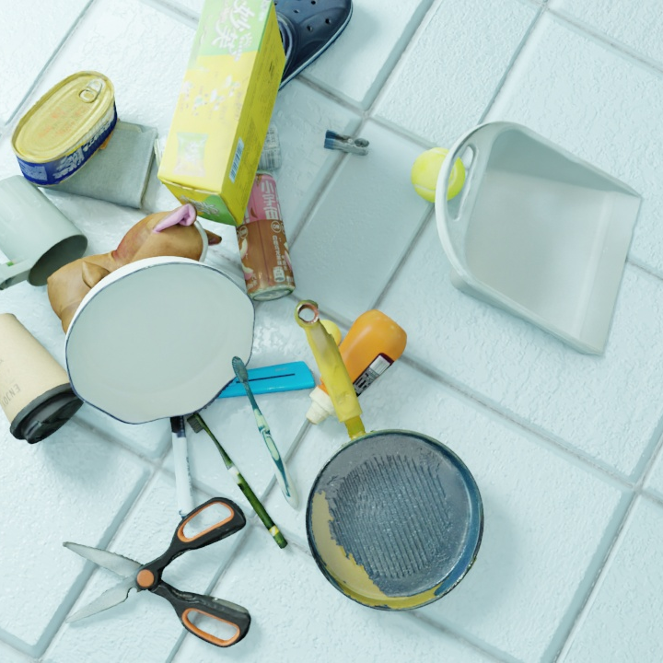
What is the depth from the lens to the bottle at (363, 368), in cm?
97.3
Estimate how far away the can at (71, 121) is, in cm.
97.1
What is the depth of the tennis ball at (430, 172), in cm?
101.7
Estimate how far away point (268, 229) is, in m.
0.967
